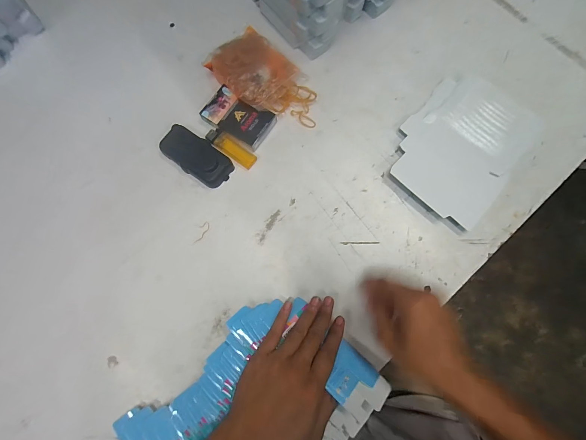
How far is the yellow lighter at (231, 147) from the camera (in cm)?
40.2
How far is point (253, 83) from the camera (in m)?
0.390
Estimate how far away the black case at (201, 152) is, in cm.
40.0
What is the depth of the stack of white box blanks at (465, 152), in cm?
39.5
